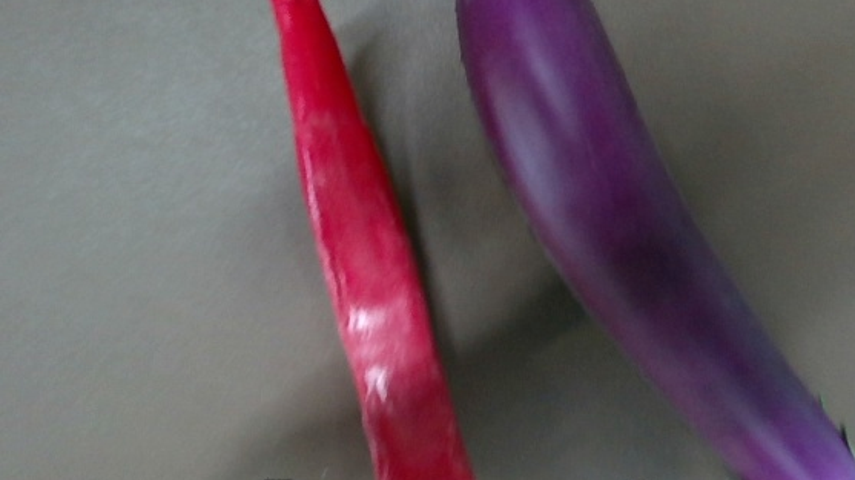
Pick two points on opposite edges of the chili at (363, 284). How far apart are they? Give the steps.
Real span ~ 2.4 cm
Edges: (329, 293), (418, 270)
Apparent span = sqrt((418 - 329)**2 + (293 - 270)**2) = 92 px
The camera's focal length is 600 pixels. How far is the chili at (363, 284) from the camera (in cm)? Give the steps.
Depth = focal length * real span / apparent span = 600 * 2.4 / 92 = 15.7 cm
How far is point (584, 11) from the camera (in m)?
0.146
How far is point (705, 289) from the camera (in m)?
0.168
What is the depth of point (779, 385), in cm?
18.1
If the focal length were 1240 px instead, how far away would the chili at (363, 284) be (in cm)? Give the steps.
Depth = focal length * real span / apparent span = 1240 * 2.4 / 92 = 32.3 cm
